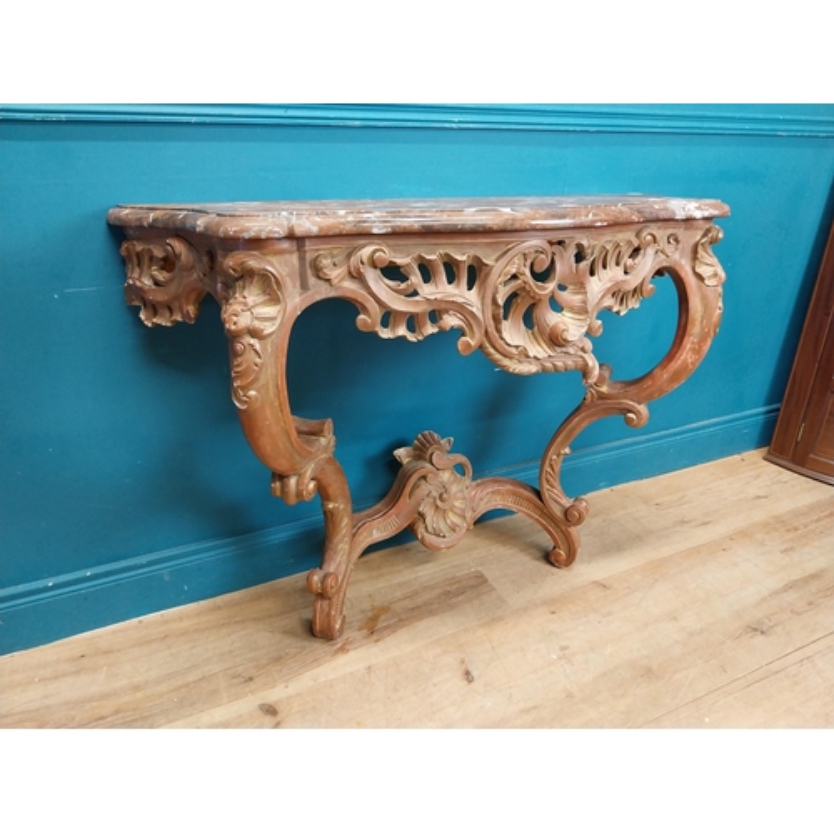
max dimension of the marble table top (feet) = 5
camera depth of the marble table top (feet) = 7
